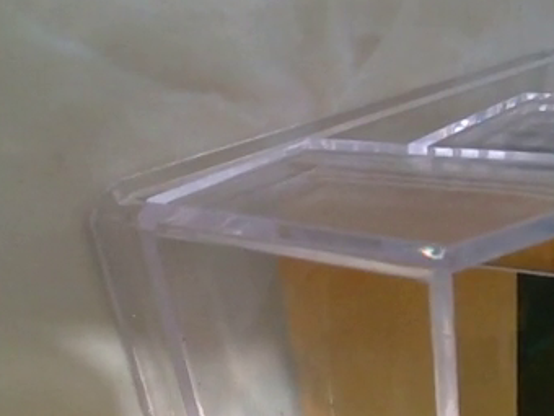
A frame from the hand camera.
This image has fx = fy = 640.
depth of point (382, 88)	10.9 centimeters
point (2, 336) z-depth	8.4 centimeters
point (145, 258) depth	9.3 centimeters
